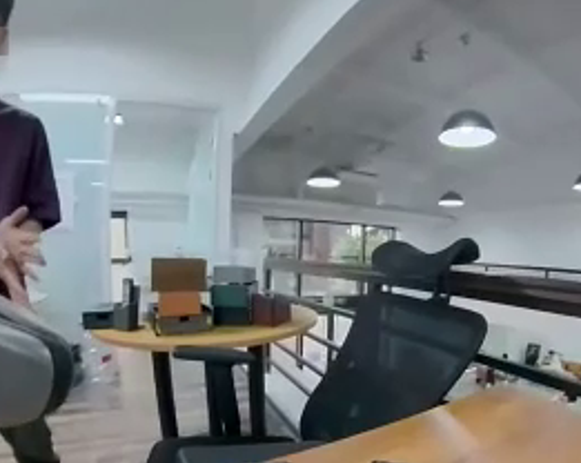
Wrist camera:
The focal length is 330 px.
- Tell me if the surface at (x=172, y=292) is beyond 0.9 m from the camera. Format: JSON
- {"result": true}
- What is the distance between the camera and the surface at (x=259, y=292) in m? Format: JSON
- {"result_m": 1.27}
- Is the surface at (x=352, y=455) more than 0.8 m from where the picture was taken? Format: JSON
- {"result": false}
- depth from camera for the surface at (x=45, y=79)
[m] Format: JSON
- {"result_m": 2.60}
